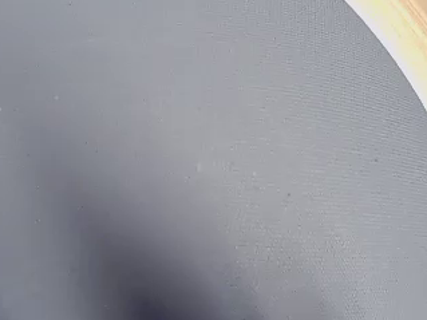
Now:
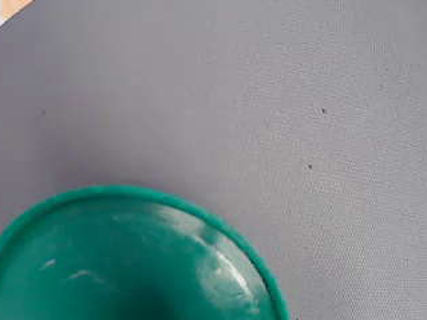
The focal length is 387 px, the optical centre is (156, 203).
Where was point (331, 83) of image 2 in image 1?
out of view
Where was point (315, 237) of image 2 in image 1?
out of view
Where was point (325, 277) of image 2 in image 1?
out of view
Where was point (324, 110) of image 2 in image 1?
out of view
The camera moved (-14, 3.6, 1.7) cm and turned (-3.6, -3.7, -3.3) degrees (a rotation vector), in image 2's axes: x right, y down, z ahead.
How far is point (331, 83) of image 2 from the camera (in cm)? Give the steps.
In image 1: out of view, so can't triangulate
Estimated depth ~ 8.2 cm
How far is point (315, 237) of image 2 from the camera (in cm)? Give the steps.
In image 1: out of view, so can't triangulate
Estimated depth ~ 8.4 cm
